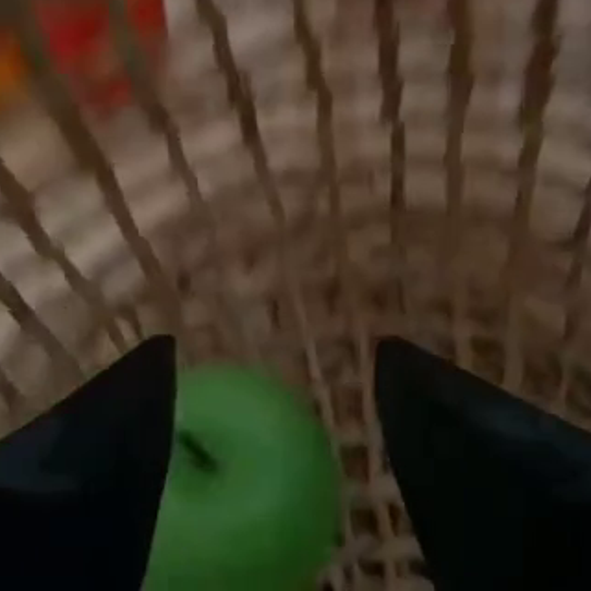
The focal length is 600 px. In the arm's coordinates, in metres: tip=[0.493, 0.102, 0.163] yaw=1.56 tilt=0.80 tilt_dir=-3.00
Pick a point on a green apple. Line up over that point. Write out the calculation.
Green apple: at (246, 492)
Going straight down, the gripper lands at: (308, 442)
Offset right in the picture ≈ -0.019 m
Offset up in the picture ≈ -0.015 m
Picture right, in the arm's axes = (cos(yaw), sin(yaw)) = (cos(1.56), sin(1.56)) = (0.011, 1.000)
Picture up, in the arm's axes = (-sin(yaw), cos(yaw)) = (-1.000, 0.011)
Move = offset right · picture right + offset up · picture up = -0.019 · (0.011, 1.000) + (-0.015) · (-1.000, 0.011) = (0.015, -0.019) m
New position = tip + move = (0.493, 0.102) + (0.015, -0.019) = (0.508, 0.083) m
Length of the move = √(0.015² + (-0.019)²) = 0.024 m
Lined up before moving (within 0.02 m)? 0.024 ≥ 0.02, so no
